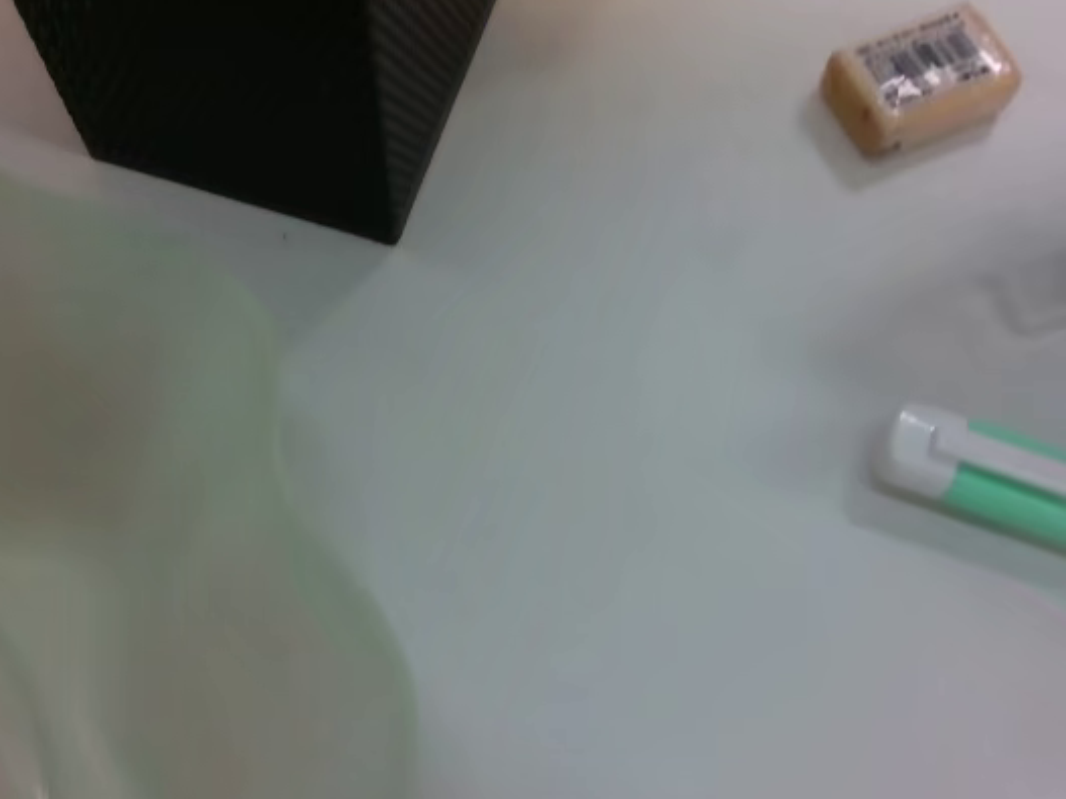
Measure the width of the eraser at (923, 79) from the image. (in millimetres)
25
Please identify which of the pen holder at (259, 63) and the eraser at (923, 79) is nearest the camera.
pen holder
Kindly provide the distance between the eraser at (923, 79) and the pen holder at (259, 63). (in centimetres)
13.7
